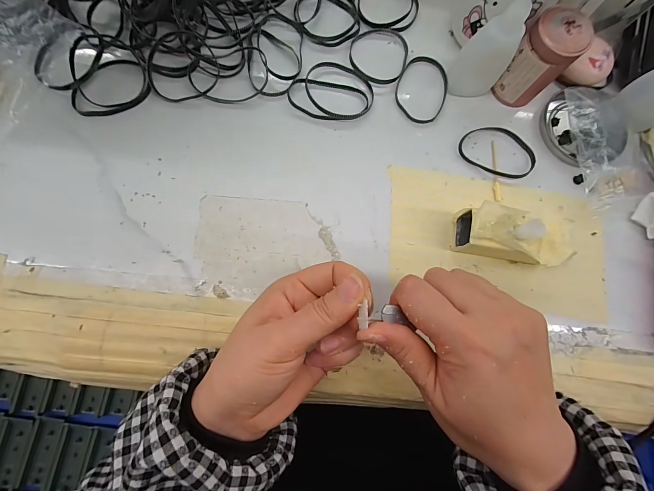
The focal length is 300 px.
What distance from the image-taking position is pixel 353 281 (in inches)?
6.60

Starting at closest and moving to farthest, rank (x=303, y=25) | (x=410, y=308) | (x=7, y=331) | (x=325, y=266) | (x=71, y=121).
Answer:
(x=410, y=308) < (x=325, y=266) < (x=7, y=331) < (x=71, y=121) < (x=303, y=25)

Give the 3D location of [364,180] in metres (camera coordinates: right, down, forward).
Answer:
(0.034, -0.058, 0.273)

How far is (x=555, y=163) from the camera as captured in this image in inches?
11.24

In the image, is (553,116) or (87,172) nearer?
(87,172)

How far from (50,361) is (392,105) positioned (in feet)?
1.147

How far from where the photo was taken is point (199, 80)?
279 millimetres

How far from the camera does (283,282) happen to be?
19.6 centimetres

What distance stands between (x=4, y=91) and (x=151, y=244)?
0.621ft

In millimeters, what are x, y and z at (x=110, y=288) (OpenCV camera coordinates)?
(-172, 34, 242)

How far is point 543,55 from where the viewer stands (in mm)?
242

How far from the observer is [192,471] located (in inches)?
6.17

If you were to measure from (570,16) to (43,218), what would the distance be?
0.446 m

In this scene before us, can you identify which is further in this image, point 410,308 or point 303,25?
point 303,25

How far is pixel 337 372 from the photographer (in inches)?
9.40

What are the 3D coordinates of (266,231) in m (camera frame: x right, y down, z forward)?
(-0.052, -0.012, 0.258)

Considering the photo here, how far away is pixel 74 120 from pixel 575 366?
0.471 meters

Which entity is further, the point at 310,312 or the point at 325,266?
the point at 325,266

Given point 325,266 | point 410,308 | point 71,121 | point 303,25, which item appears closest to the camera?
point 410,308

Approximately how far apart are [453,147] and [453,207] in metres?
0.059

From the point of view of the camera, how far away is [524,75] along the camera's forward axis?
0.263m

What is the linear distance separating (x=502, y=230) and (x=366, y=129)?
14.4 centimetres

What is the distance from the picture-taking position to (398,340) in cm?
16.1
